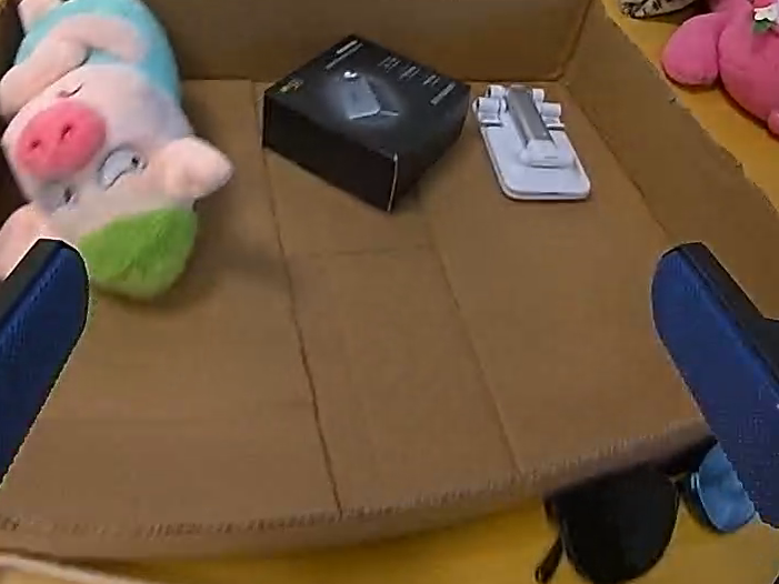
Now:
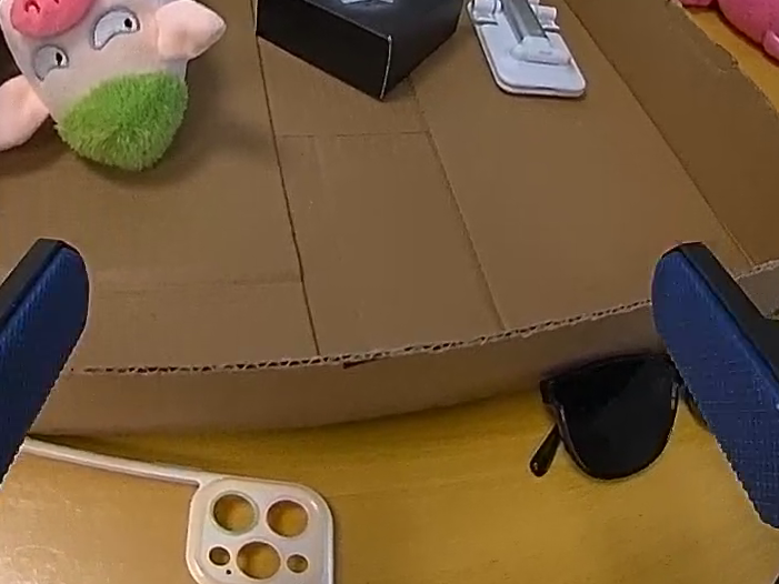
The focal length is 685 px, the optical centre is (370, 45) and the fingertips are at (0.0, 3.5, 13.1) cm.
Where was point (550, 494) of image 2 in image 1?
out of view
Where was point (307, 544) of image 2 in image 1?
out of view
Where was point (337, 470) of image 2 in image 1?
out of view
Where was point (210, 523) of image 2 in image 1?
out of view
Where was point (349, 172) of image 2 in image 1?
[358, 291]
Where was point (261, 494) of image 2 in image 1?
out of view
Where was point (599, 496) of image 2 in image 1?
out of view
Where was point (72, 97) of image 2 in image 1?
[83, 232]
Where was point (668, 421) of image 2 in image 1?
[668, 528]
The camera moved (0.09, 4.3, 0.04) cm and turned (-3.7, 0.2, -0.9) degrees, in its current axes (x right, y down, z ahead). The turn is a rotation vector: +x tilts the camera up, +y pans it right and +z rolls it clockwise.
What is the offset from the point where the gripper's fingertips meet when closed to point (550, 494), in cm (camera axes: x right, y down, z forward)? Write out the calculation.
Match in image 1: out of view, so can't triangulate
Depth by eye ≈ 22.9 cm
Right of the camera ≈ 7.4 cm
Down from the camera ≈ 18.4 cm
Offset = (right, down, depth) − fingertips = (7.4, 18.4, 22.9) − (0.0, 3.5, 13.1) = (7.4, 14.9, 9.8) cm
If I closed now, would that point be between the fingertips? no
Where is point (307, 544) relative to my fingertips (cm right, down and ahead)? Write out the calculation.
Match in image 1: out of view, so can't triangulate
Depth by eye ≈ 19.2 cm
Right of the camera ≈ -2.2 cm
Down from the camera ≈ 17.5 cm
Offset = (right, down, depth) − fingertips = (-2.2, 17.5, 19.2) − (0.0, 3.5, 13.1) = (-2.2, 14.0, 6.1) cm
If I closed now, would that point be between the fingertips? no
